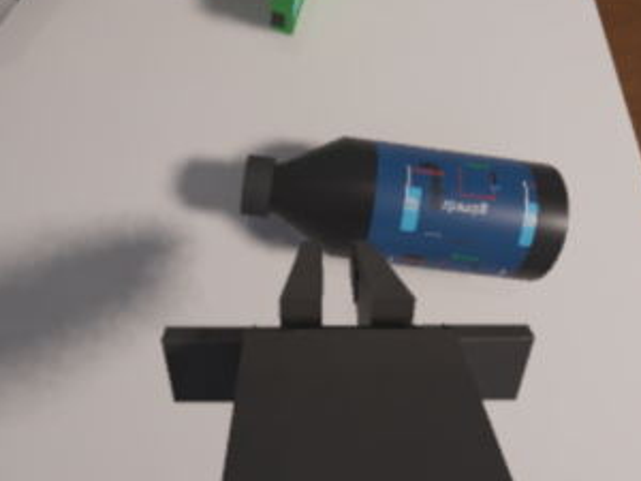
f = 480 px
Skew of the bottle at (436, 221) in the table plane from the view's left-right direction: 7°
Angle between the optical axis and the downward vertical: 5°
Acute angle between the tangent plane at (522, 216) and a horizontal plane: 3°
